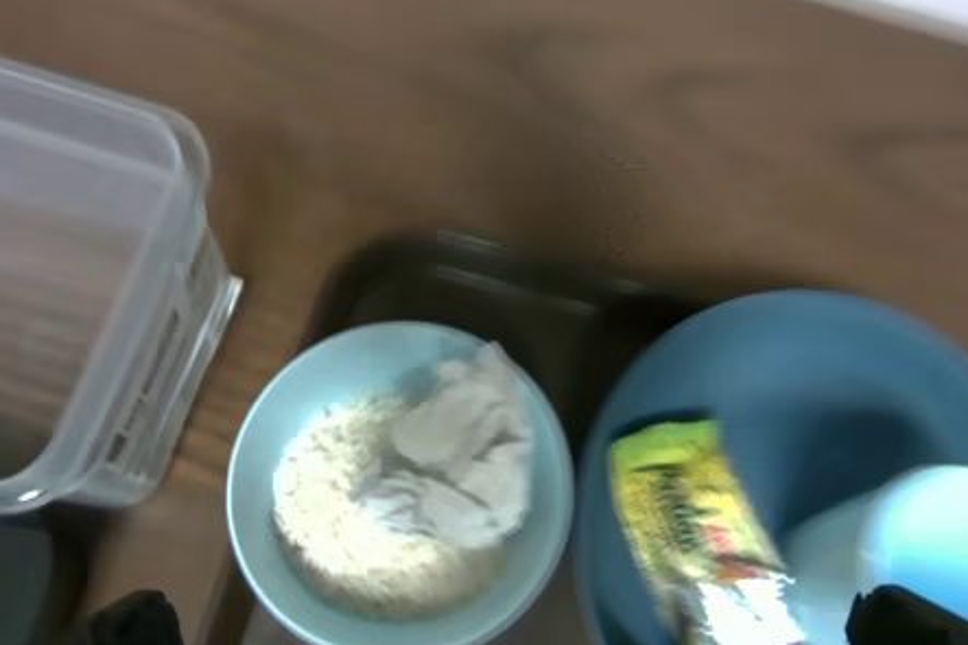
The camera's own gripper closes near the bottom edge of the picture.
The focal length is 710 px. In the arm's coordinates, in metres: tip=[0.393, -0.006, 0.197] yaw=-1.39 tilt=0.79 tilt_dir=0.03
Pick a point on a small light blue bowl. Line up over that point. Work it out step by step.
Small light blue bowl: pixel (379, 357)
Spot straight below the gripper: (434, 619)
Gap right in the picture: about -0.027 m
Gap up in the picture: about 0.096 m
Picture right, in the arm's axes = (cos(yaw), sin(yaw)) = (cos(-1.39), sin(-1.39)) = (0.180, -0.984)
Picture up, in the arm's axes = (-sin(yaw), cos(yaw)) = (0.984, 0.180)
Move = gap right * picture right + gap up * picture up = -0.027 * (0.180, -0.984) + 0.096 * (0.984, 0.180) = (0.090, 0.044) m
Target = tip + move = (0.393, -0.006) + (0.090, 0.044) = (0.483, 0.038) m
Length of the move = sqrt(0.090^2 + 0.044^2) = 0.100 m
Lined up to begin with (within 0.02 m)? 0.100 >= 0.02, so no
